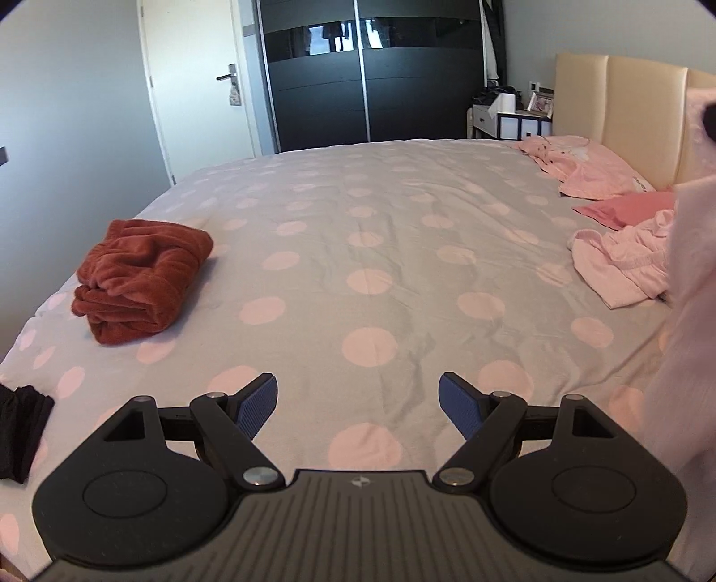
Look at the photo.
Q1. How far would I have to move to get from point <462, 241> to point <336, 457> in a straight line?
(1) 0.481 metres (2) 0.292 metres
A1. (1)

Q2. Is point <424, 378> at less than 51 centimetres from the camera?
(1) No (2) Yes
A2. (2)

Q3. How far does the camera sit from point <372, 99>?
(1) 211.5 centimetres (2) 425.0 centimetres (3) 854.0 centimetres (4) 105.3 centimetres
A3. (1)

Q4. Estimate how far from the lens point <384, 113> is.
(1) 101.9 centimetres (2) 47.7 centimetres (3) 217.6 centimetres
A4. (3)

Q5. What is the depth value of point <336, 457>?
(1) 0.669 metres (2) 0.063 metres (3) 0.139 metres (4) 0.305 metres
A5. (4)

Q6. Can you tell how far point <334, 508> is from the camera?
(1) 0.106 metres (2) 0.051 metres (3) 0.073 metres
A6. (2)

